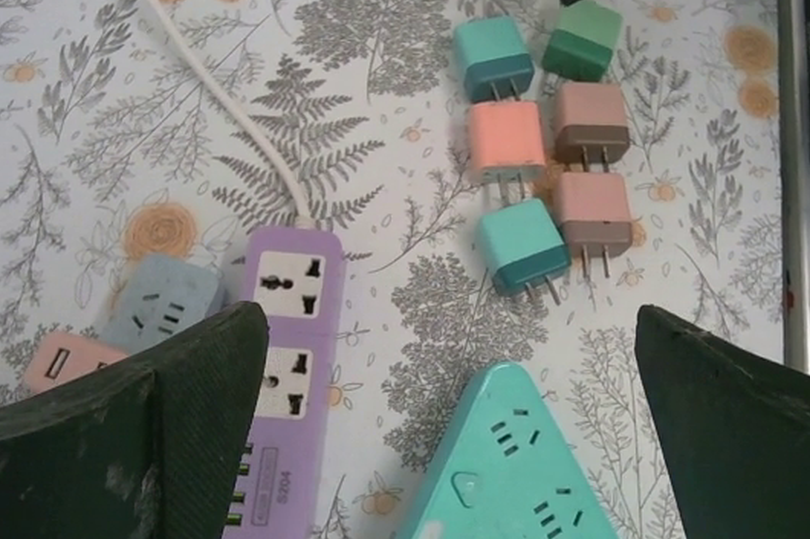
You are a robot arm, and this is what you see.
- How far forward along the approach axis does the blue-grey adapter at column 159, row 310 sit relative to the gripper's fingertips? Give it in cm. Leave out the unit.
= 8.3
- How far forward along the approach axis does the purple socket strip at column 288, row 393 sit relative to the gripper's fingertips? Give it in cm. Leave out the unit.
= 4.9
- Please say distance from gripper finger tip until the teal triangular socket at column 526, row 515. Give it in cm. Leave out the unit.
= 17.4
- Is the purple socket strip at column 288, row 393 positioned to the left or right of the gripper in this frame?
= left
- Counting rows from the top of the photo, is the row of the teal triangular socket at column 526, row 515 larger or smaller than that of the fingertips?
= larger
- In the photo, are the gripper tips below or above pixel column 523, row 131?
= below
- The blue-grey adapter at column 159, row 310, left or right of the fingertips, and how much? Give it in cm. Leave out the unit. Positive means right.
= -14.6
